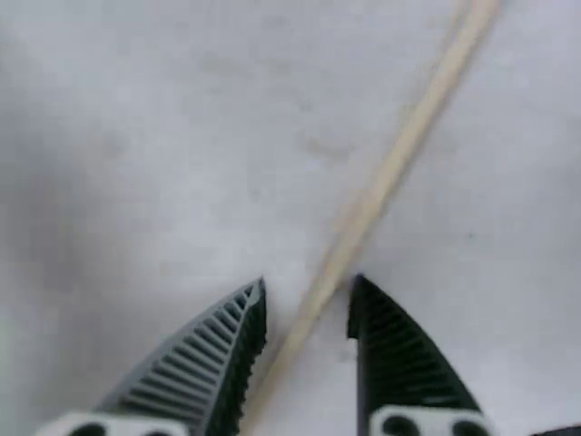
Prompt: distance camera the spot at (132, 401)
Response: 3.3 inches from the camera.

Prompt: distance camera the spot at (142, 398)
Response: 3.3 inches from the camera.

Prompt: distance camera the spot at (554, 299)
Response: 5.1 inches from the camera.

